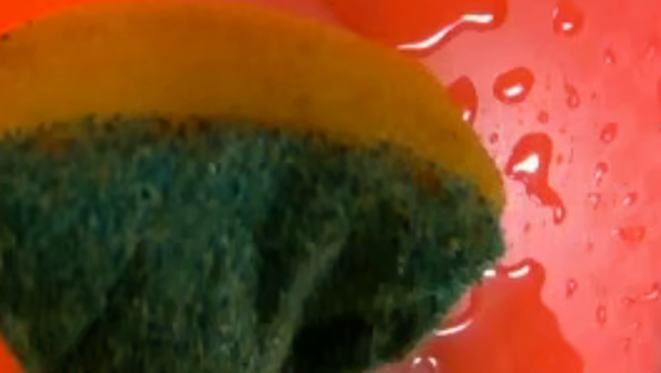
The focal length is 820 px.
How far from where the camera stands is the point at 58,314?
0.074 m

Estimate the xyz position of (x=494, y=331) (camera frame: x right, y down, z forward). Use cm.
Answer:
(4.6, 4.2, 25.1)

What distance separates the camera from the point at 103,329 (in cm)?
7.5

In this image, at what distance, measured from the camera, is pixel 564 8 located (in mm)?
238

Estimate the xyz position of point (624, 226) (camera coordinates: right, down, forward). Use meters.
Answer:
(0.088, 0.012, 0.271)

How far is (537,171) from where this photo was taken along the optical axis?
0.247 meters

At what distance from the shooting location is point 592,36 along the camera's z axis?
246 mm

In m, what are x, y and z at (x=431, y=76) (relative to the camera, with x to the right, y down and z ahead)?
(0.026, -0.029, 0.221)

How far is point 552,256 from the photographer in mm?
259

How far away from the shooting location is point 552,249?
25.9cm

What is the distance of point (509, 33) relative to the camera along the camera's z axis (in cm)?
23.1

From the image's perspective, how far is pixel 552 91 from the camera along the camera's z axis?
24.3 centimetres

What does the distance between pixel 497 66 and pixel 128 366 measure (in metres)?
0.175
